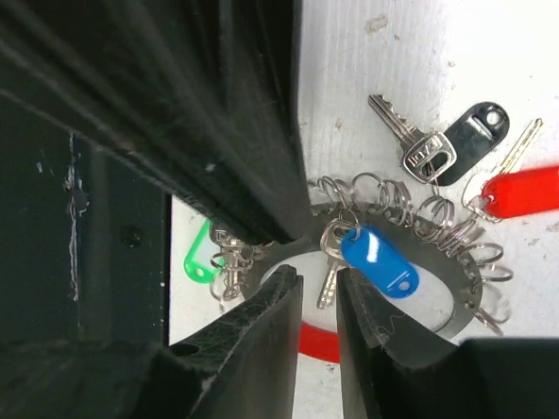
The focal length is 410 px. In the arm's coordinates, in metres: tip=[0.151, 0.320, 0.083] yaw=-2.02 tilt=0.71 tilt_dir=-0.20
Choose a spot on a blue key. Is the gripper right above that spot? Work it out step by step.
Blue key: at (371, 255)
Going straight down, the gripper lands at: (349, 234)
Error right in the image ~ 0.013 m
Error up in the image ~ -0.010 m
Image right, in the arm's axes = (cos(yaw), sin(yaw)) = (cos(-2.02), sin(-2.02)) = (-0.434, -0.901)
Image up, in the arm's axes = (-sin(yaw), cos(yaw)) = (0.901, -0.434)
Move = error right * image right + error up * image up = 0.013 * (-0.434, -0.901) + (-0.010) * (0.901, -0.434) = (-0.015, -0.007) m
Target = tip + move = (0.151, 0.320) + (-0.015, -0.007) = (0.136, 0.313) m
Distance to move = sqrt((-0.015)**2 + (-0.007)**2) = 0.017 m
Lined up (within 0.02 m)? 0.017 < 0.02, so yes
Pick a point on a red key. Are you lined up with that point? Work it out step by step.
Red key: at (541, 189)
Going straight down, the gripper lands at: (349, 234)
Error right in the image ~ 0.094 m
Error up in the image ~ 0.026 m
Image right, in the arm's axes = (cos(yaw), sin(yaw)) = (cos(-2.02), sin(-2.02)) = (-0.434, -0.901)
Image up, in the arm's axes = (-sin(yaw), cos(yaw)) = (0.901, -0.434)
Move = error right * image right + error up * image up = 0.094 * (-0.434, -0.901) + 0.026 * (0.901, -0.434) = (-0.017, -0.096) m
Target = tip + move = (0.151, 0.320) + (-0.017, -0.096) = (0.134, 0.224) m
Distance to move = sqrt((-0.017)**2 + (-0.096)**2) = 0.097 m
Lined up (within 0.02 m)? 0.097 >= 0.02, so no
